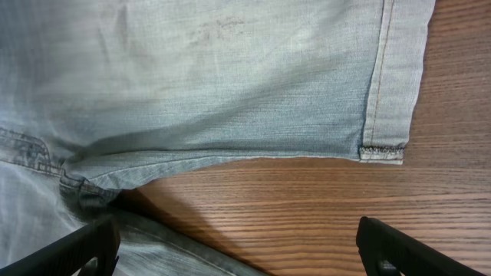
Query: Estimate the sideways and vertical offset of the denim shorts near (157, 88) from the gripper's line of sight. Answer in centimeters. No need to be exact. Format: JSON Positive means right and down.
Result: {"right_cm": -8, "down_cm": -2}
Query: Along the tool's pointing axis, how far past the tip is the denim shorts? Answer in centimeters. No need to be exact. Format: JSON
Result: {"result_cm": 16}
